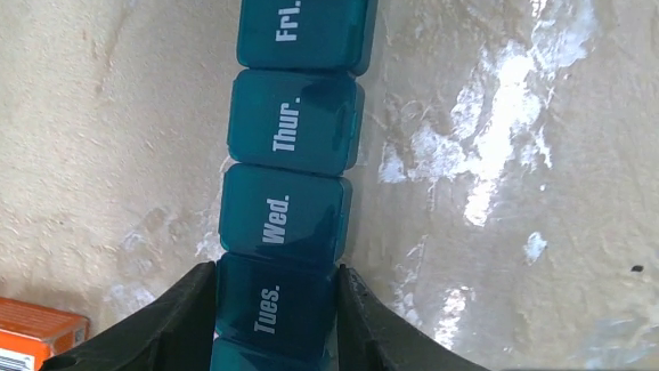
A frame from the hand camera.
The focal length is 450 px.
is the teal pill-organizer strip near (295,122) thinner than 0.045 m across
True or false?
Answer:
true
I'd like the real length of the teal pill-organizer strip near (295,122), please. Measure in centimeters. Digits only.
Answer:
4.0
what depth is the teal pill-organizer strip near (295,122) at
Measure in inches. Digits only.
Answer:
5.1
